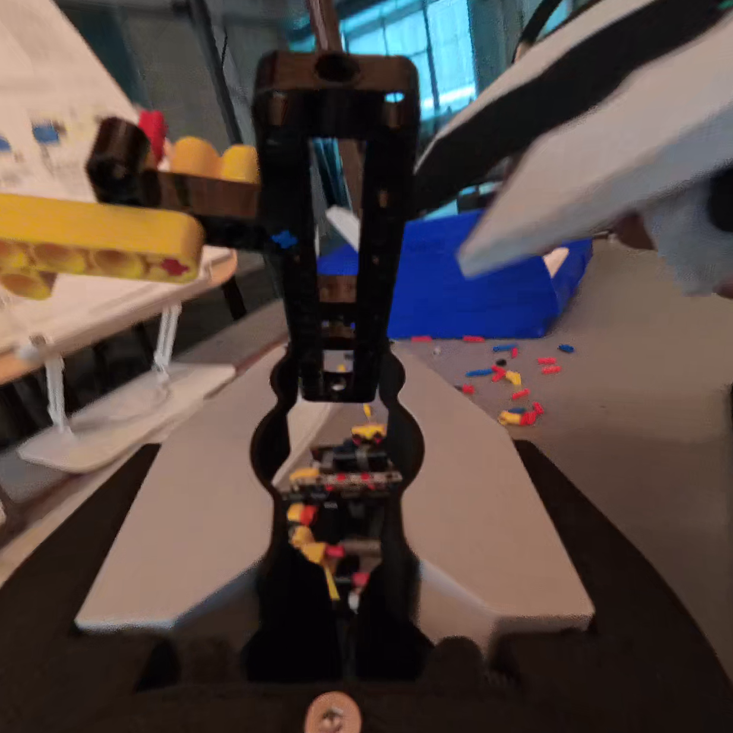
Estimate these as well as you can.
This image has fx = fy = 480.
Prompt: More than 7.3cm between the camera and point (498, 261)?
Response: Yes

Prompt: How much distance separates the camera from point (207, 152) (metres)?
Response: Approx. 0.077m

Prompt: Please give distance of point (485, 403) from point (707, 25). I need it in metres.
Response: Approx. 0.300m

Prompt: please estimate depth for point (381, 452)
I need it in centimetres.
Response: Approx. 32.6cm

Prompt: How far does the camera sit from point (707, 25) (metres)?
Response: Approx. 0.132m

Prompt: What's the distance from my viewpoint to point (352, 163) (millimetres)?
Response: Approx. 5104mm

